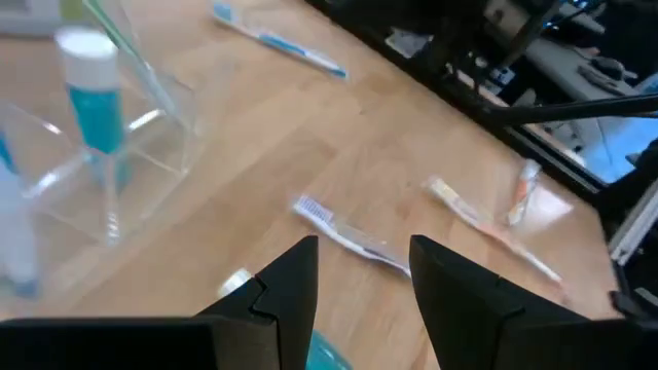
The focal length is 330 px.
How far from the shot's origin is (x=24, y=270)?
0.558 ft

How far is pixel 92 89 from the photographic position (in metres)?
0.16

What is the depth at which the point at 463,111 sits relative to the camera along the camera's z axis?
0.54 meters

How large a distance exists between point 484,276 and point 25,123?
28.6 cm

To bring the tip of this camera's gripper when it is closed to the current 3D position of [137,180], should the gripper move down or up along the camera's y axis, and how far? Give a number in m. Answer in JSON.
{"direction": "up", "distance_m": 0.024}

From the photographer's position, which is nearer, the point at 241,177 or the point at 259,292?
the point at 259,292

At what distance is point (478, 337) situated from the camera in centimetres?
6.6

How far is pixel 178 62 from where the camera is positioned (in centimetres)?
32.4

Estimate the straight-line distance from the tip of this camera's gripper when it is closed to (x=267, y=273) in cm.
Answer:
4.1

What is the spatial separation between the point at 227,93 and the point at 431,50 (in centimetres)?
36.3

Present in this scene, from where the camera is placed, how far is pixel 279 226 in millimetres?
254

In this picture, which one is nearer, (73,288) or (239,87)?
(73,288)

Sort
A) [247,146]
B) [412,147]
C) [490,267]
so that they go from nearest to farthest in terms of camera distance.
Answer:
[247,146], [490,267], [412,147]

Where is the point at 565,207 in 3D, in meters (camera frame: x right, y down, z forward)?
(0.347, 0.028, 0.489)

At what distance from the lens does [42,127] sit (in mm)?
222

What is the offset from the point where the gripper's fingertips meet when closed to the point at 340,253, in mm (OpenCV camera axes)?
(-3, 32, 153)

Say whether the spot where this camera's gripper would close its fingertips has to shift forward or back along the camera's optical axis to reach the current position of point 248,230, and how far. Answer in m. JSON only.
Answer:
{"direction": "forward", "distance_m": 0.131}

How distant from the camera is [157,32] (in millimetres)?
339

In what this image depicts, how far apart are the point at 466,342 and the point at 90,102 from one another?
19.3 cm

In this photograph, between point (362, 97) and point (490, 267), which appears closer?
point (490, 267)

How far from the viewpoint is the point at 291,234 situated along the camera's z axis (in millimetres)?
254

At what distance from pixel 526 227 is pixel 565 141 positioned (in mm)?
321

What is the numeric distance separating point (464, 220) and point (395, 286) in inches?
5.48

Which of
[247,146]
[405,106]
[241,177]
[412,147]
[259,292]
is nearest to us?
[259,292]

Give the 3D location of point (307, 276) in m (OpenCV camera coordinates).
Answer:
(-0.006, 0.023, 0.085)

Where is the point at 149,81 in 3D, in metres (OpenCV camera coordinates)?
(-0.160, -0.093, 0.290)

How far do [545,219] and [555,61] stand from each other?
1.901 feet
